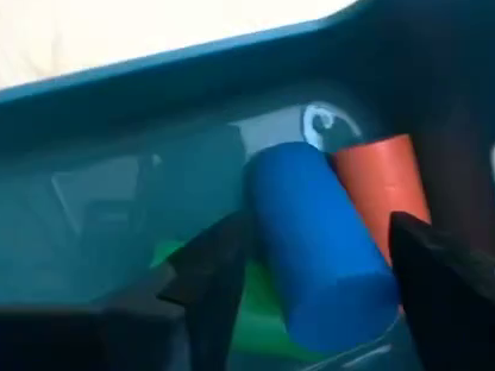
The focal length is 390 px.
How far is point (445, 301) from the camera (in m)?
0.074
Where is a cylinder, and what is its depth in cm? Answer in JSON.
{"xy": [333, 280], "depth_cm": 8.9}
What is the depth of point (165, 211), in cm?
14.9
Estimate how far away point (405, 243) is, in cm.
9.2
